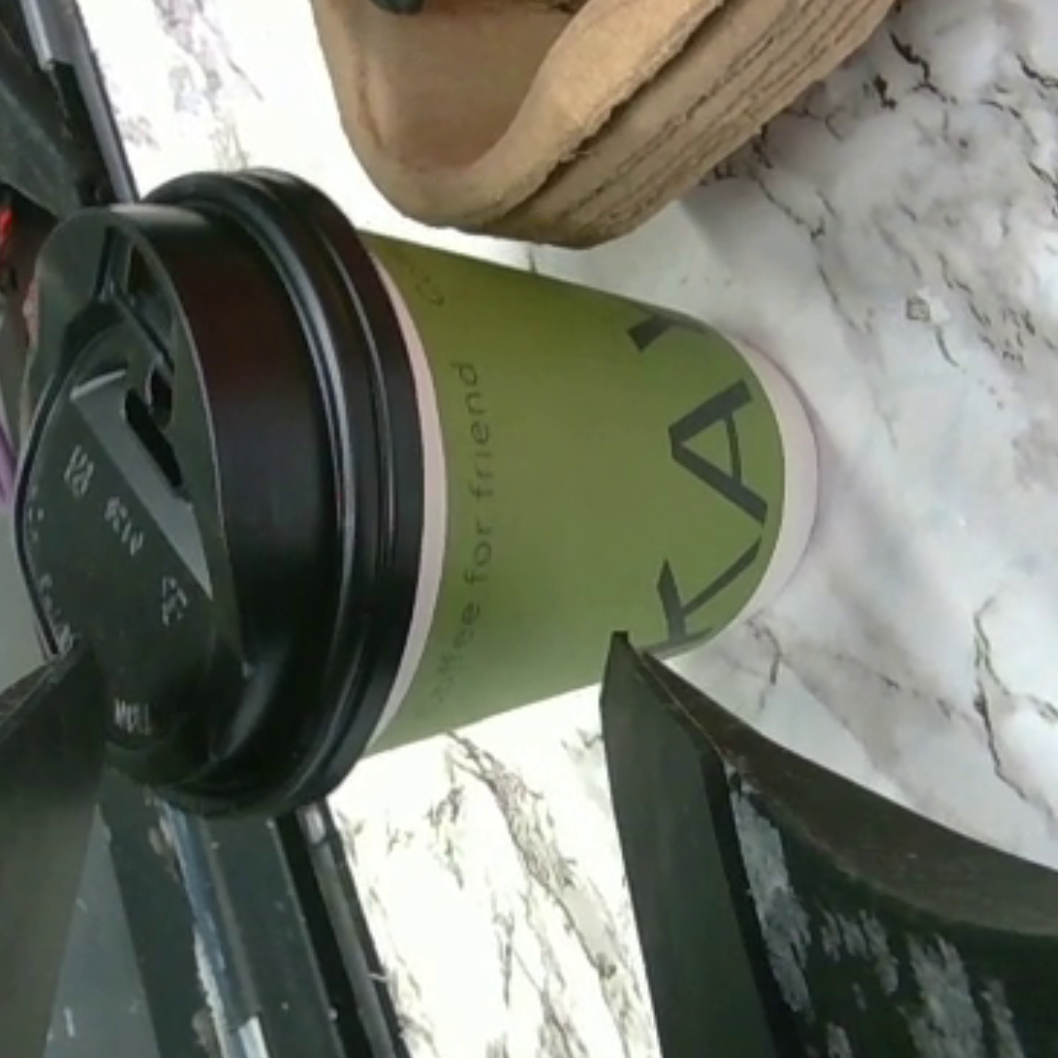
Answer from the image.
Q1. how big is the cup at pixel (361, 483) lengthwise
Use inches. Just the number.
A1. 4.3

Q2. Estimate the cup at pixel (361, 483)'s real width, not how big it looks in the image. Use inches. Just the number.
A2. 3.0

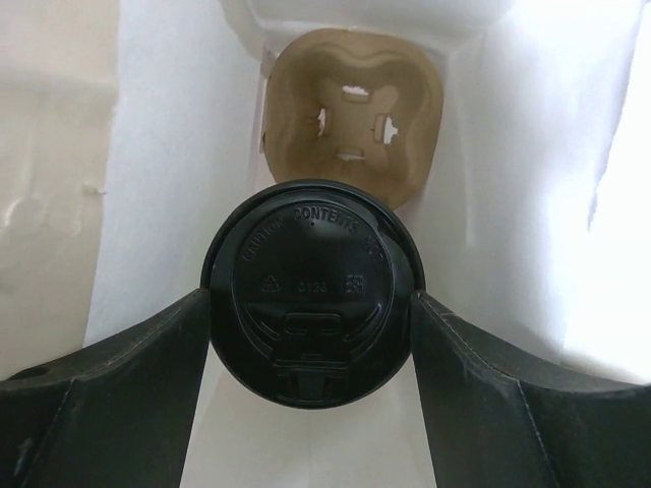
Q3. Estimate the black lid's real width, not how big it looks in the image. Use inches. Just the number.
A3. 3.0

